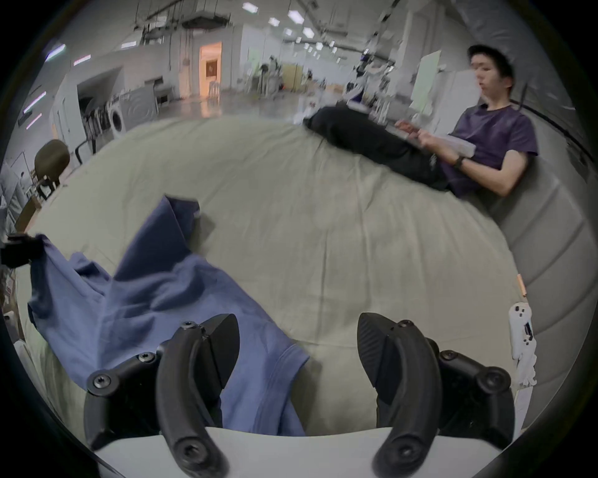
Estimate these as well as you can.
Looking from the camera, how much further away is the spot at (365, 137) than the spot at (157, 320)? Answer in m. Round it. 0.28 meters.
whether the spot at (379, 182) is farther from the viewer than the spot at (350, 157) No.
Which is farther from the spot the photo was taken from, the spot at (229, 212) or the spot at (177, 105)? The spot at (177, 105).
Along the viewing direction, how far away is the spot at (389, 315)? Answer in m. Round it. 0.18 meters.
How far would I have to move to get from the spot at (157, 320) to the spot at (177, 105) in a straight line? Answer in m. Round it. 6.93 meters.
